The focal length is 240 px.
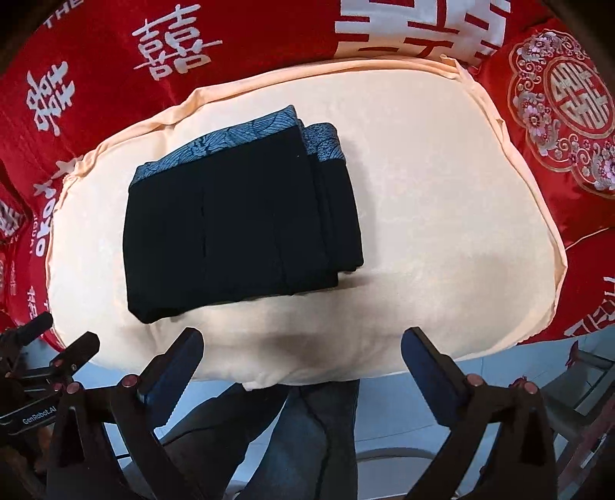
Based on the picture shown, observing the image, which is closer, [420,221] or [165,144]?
[420,221]

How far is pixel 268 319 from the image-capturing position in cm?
27.9

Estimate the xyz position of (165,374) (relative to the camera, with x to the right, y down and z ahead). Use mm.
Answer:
(-53, 44, 72)

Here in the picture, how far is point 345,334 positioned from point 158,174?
301mm

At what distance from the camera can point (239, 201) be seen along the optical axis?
21.6 cm

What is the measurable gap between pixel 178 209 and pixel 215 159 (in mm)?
68

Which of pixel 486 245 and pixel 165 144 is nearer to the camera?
pixel 486 245

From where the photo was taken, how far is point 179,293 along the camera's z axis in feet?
0.768

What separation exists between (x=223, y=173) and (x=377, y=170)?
0.183 metres

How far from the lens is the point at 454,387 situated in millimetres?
61

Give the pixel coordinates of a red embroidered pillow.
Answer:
(557, 108)

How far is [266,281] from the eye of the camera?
21.1 centimetres

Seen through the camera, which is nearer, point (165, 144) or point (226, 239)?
point (226, 239)

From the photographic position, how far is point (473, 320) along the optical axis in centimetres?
24.9

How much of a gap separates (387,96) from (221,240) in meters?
0.324

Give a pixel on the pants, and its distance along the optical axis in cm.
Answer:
(238, 227), 21.5 cm

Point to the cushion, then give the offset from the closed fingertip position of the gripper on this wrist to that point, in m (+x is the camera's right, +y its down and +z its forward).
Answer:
[442,215], offset (0.174, -0.092, 0.126)

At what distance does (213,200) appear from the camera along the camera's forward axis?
222 millimetres

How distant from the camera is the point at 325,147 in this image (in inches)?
8.84

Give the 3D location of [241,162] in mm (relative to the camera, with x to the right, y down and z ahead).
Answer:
(-62, -99, 220)
